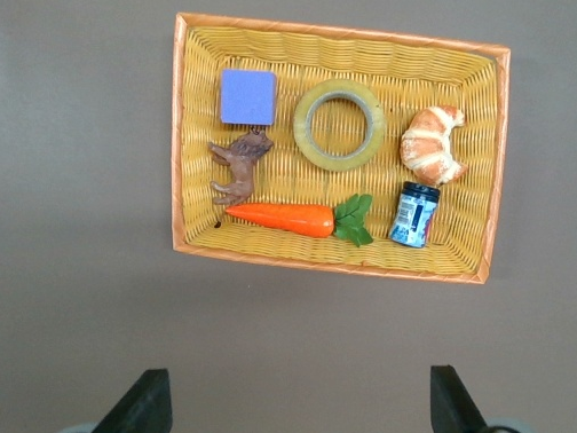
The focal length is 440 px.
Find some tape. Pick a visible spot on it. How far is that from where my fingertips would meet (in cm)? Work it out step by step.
Where the fingertips would meet: at (301, 374), depth ~ 16.4 cm
Tape: at (306, 125), depth ~ 54.1 cm
Forward = object depth - fingertip depth = 54.1 - 16.4 = 37.7 cm
Right of the fingertips ~ -1.9 cm
Down from the fingertips ~ -16.6 cm
Straight-line distance = sqrt(forward**2 + right**2 + down**2) = sqrt(37.7**2 + (-1.9)**2 + (-16.6)**2) = 41.2 cm
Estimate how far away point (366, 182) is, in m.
0.59
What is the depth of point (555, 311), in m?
0.62
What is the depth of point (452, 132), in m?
0.58
